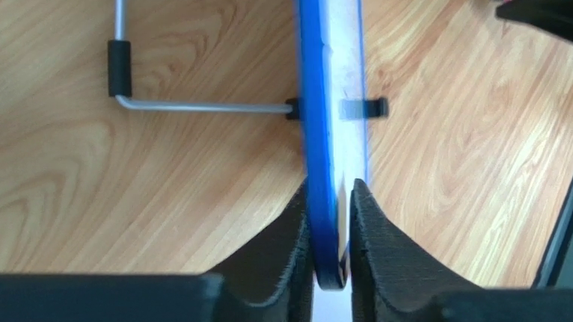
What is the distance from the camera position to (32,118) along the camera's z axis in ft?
0.737

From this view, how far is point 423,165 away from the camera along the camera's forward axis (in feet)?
1.236

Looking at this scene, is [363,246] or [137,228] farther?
[137,228]

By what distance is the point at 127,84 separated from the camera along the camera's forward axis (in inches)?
9.61

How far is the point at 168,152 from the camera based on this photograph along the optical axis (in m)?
0.259

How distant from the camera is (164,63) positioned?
0.259 meters

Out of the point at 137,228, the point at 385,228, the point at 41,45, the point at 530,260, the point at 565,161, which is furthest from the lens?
the point at 565,161

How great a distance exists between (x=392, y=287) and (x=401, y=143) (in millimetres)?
303

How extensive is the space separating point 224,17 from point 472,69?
250 mm

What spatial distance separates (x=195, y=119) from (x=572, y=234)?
1.508 ft

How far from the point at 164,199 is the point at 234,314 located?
0.222 meters

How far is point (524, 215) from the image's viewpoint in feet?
1.527

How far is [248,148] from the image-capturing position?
0.287 meters

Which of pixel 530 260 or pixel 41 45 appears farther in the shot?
pixel 530 260

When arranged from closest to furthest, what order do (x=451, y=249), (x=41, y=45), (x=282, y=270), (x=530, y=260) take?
1. (x=282, y=270)
2. (x=41, y=45)
3. (x=451, y=249)
4. (x=530, y=260)

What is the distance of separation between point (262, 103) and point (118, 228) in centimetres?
10.6

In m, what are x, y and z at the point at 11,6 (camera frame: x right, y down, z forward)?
(-0.120, -0.068, 0.221)

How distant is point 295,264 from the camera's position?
8.7cm

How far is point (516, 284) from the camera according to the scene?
0.449m

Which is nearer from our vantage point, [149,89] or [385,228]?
[385,228]

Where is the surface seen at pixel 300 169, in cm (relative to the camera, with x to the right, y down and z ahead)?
(0.9, 0.5, 30.7)

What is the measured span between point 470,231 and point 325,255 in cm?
34.0

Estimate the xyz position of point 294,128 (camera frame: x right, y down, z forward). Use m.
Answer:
(0.006, -0.020, 0.306)
